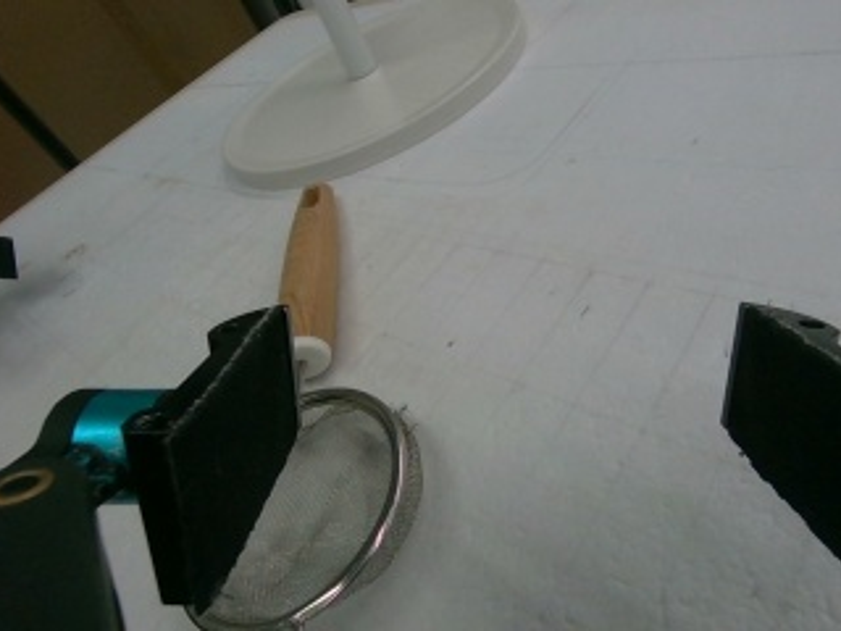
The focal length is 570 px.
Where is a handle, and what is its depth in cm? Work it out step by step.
Position in the image: (311, 272)
Opposite edges: (283, 279), (338, 282)
Span in the image = sqrt((338 - 283)**2 + (282 - 279)**2) = 55 px
Actual span ~ 2.0 cm
Depth = focal length * actual span / span in the image = 570 * 2.0 / 55 = 20.7 cm
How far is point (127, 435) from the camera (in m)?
0.07
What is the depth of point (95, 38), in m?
1.68
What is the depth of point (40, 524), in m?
0.05
